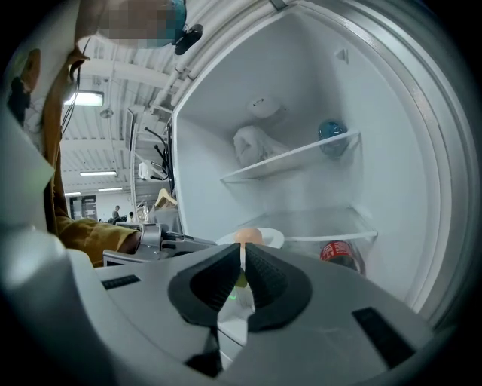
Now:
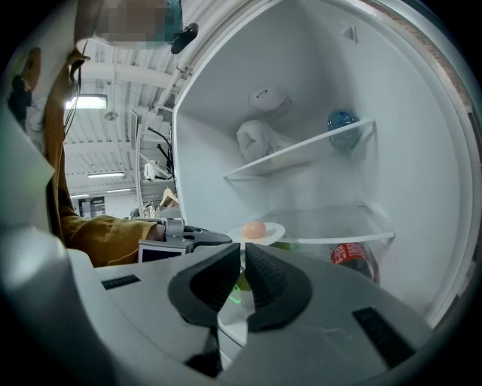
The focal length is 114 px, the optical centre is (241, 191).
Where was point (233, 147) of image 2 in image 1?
[229, 151]
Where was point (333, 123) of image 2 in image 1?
[323, 132]
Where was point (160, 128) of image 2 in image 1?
[155, 128]
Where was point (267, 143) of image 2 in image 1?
[262, 148]
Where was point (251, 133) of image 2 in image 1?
[247, 139]
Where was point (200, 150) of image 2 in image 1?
[199, 153]
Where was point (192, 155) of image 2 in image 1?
[191, 158]
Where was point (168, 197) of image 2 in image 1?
[163, 198]
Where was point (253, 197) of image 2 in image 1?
[247, 199]
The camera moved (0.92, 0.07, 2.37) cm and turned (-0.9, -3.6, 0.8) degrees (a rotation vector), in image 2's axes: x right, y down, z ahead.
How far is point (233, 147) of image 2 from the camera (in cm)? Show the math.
Same point in image 1: (229, 151)
Lens distortion: small
Corrected for the turn = (229, 151) rotated by (0.9, 3.6, -0.8) degrees = (236, 149)
Parallax in x = 236 - 233 = 3 px, too small to triangulate
Depth ≈ 44.0 cm
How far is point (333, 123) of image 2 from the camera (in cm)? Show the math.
Same point in image 1: (323, 132)
Lens distortion: too large to triangulate
Depth ≈ 20.3 cm
